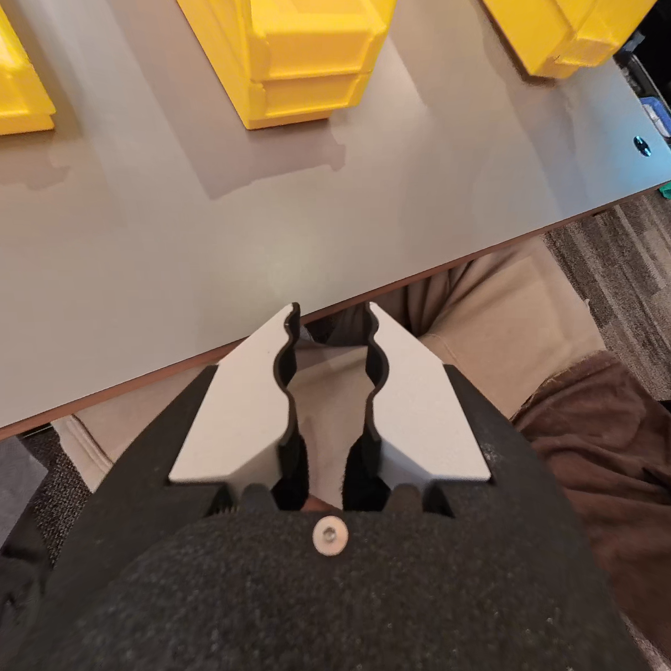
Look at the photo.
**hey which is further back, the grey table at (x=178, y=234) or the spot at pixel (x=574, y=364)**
The spot at pixel (x=574, y=364), I'd say.

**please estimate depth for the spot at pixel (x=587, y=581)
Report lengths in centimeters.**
Close to 4.8 cm.

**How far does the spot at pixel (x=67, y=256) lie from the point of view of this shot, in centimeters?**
That's 17.1 cm.

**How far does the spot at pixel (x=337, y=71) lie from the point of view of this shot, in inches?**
The camera is 7.8 in from the spot at pixel (x=337, y=71).

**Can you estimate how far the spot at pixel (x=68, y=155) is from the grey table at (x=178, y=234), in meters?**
0.082 m

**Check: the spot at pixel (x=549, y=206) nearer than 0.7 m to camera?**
yep

